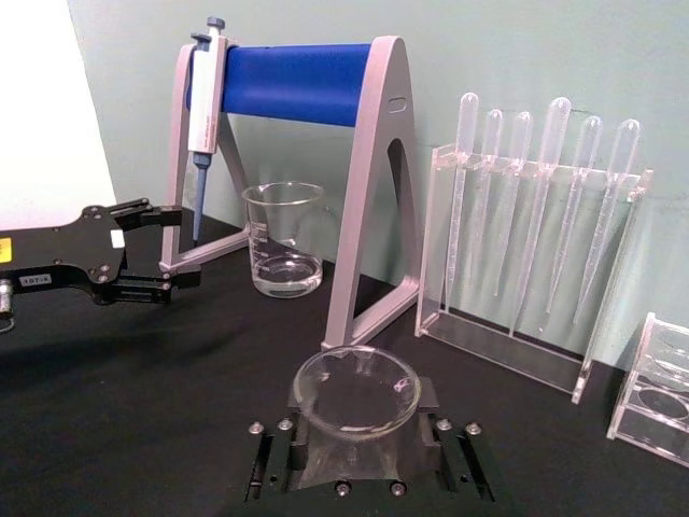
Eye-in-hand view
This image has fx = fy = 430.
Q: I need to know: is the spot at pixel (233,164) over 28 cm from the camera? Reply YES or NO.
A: YES.
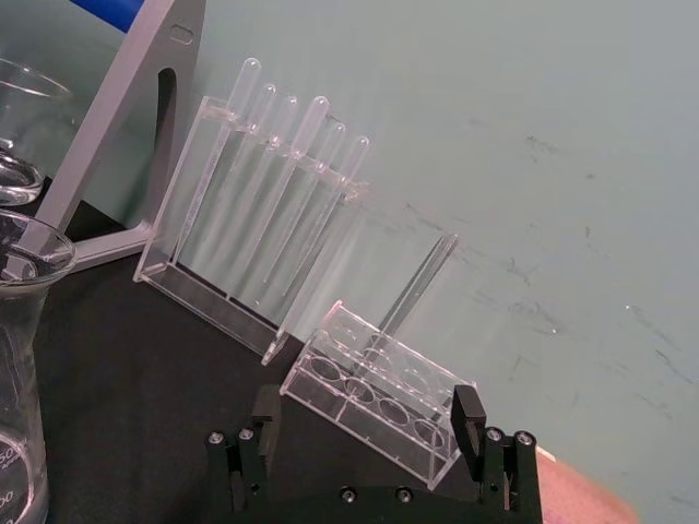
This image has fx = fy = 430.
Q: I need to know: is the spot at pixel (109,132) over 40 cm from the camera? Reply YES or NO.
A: NO.
